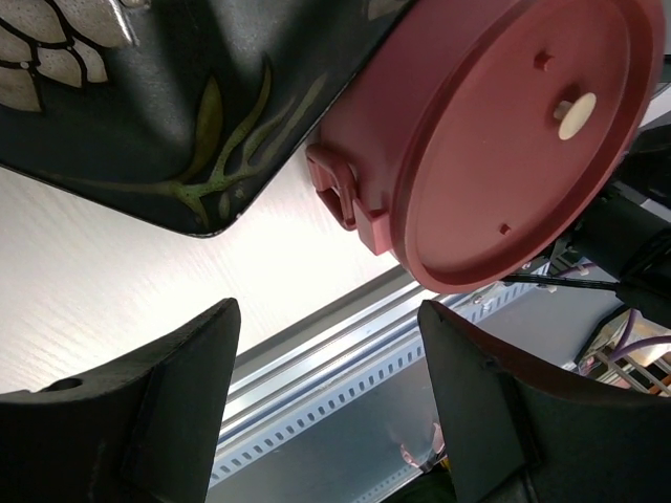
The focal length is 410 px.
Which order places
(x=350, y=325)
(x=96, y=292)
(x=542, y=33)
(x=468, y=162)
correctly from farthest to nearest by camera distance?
1. (x=350, y=325)
2. (x=96, y=292)
3. (x=468, y=162)
4. (x=542, y=33)

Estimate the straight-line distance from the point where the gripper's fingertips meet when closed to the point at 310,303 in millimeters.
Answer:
130

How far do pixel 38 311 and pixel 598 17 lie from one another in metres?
0.262

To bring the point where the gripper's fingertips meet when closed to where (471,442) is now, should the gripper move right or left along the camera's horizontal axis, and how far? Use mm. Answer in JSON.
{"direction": "right", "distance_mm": 33}

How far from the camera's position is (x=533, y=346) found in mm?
584

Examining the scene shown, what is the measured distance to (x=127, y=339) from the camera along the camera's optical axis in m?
0.219

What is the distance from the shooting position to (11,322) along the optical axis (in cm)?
18.0

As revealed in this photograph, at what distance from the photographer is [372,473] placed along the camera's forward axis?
585 millimetres

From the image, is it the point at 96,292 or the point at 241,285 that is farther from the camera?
the point at 241,285

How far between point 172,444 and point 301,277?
17.2 cm

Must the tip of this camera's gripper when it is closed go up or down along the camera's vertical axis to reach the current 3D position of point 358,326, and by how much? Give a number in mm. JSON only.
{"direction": "down", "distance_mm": 37}

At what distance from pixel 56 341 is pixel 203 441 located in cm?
13.8

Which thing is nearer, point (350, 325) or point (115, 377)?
point (115, 377)

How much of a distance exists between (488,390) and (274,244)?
0.162 m

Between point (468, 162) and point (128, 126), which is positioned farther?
point (468, 162)

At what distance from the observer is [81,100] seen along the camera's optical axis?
133mm

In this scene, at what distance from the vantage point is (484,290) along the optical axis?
1.266ft

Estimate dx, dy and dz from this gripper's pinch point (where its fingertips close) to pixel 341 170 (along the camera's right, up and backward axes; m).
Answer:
(0.004, 0.056, -0.026)

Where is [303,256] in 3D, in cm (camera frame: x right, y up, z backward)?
(-2.0, 0.0, -24.5)

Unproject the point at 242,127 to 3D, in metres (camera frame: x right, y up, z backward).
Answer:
(-0.037, 0.051, -0.161)

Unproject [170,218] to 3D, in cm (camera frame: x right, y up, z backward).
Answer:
(-6.5, 1.4, -16.0)

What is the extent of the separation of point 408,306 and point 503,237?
0.136 metres

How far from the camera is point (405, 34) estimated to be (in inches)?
6.00

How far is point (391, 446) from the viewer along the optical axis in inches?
21.74

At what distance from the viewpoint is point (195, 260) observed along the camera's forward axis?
0.209 metres

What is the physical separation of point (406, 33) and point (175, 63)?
84 mm

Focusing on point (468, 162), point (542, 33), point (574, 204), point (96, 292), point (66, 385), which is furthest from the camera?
point (574, 204)
